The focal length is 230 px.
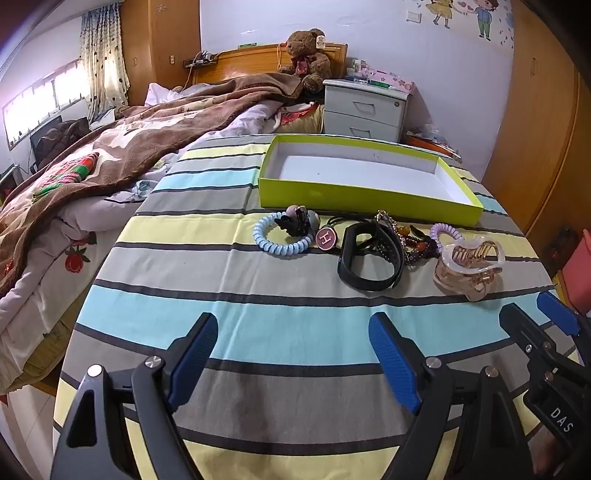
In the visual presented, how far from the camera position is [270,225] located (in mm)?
217

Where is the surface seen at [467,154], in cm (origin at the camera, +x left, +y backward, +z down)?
(-112.8, -103.9, -64.2)

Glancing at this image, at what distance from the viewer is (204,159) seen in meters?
0.336

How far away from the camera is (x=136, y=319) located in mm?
146

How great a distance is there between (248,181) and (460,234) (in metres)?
0.266

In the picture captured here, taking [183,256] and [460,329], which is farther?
[183,256]

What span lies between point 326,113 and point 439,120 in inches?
29.88

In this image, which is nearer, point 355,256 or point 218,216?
point 355,256

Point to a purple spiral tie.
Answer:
(445, 233)

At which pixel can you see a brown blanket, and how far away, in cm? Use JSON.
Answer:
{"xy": [129, 148], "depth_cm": 53.9}

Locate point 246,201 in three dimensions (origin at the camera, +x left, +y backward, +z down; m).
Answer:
(0.052, -0.246, -0.059)

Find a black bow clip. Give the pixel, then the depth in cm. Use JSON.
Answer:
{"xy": [294, 222], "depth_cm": 19.9}

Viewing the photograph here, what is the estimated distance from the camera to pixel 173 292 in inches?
6.53

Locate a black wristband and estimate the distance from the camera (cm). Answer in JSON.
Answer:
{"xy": [369, 259], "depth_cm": 19.2}

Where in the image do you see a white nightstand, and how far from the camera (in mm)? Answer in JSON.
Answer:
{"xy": [364, 111], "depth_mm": 872}

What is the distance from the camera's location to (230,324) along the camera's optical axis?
0.489 feet

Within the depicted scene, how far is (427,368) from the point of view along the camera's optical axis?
0.067 metres

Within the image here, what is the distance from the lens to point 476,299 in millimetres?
155

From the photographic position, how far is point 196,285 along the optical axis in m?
0.170

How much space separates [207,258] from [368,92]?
104.0 cm

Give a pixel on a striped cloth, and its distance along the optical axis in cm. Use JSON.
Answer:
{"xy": [259, 295], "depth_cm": 16.6}

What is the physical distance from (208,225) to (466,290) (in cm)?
25.4

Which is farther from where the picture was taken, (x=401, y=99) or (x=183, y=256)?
(x=401, y=99)
